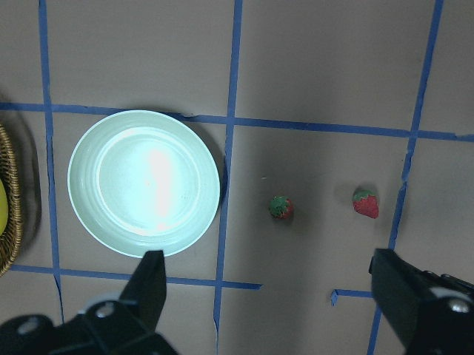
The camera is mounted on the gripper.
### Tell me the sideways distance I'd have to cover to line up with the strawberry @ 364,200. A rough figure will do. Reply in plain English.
Lining my fingers up with the strawberry @ 364,200 takes a sideways move of 14 cm right.

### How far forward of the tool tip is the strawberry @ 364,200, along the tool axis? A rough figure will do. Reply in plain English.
The approach-axis offset between the TCP and the strawberry @ 364,200 is 28 cm.

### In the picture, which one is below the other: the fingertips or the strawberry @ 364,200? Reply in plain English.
In the picture, the fingertips are below the strawberry @ 364,200.

